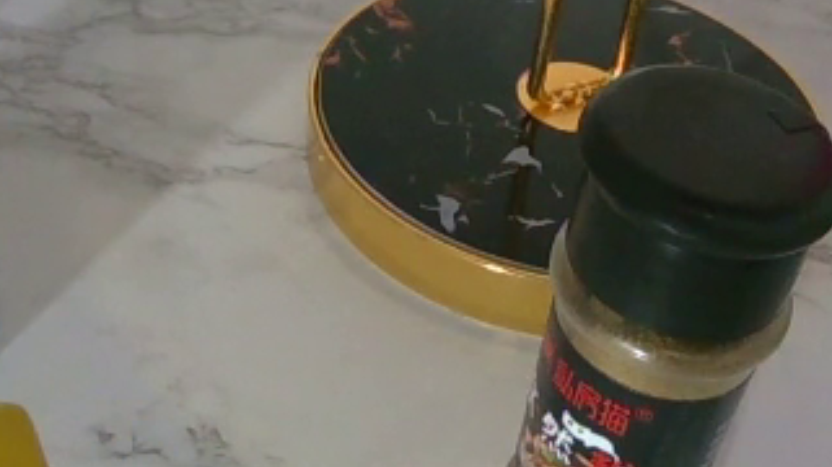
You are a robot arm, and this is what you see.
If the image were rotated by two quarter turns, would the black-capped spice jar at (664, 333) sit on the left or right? left
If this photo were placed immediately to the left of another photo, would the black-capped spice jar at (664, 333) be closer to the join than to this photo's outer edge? yes
